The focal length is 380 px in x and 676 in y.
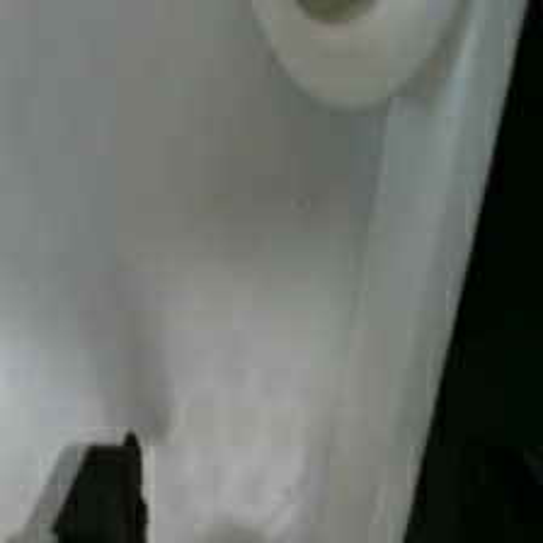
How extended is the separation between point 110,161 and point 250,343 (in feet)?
0.13

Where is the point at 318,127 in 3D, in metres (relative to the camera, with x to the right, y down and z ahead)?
(0.009, -0.017, 0.083)

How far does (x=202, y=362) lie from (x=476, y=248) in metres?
0.06

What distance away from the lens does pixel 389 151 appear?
0.277 ft

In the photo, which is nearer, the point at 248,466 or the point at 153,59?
the point at 153,59

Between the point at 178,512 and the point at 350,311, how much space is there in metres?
0.05

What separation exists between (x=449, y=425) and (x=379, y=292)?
0.94 inches

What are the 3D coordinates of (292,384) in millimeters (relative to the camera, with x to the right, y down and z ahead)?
(4, 16, 96)

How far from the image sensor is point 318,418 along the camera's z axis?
9.8cm

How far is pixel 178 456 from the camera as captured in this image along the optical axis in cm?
9.7

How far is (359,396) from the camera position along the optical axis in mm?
97

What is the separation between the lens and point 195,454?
97 millimetres

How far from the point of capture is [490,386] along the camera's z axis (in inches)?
3.51

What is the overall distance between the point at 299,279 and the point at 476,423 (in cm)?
4.6

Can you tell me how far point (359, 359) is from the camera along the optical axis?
0.10m

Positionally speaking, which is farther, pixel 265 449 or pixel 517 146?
pixel 265 449

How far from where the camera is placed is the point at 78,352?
0.09 m

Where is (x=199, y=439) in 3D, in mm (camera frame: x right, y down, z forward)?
(-19, 25, 97)

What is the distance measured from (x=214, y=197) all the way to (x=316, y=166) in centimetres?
2.3

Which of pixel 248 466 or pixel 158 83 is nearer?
pixel 158 83

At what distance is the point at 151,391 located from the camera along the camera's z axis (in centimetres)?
9.3
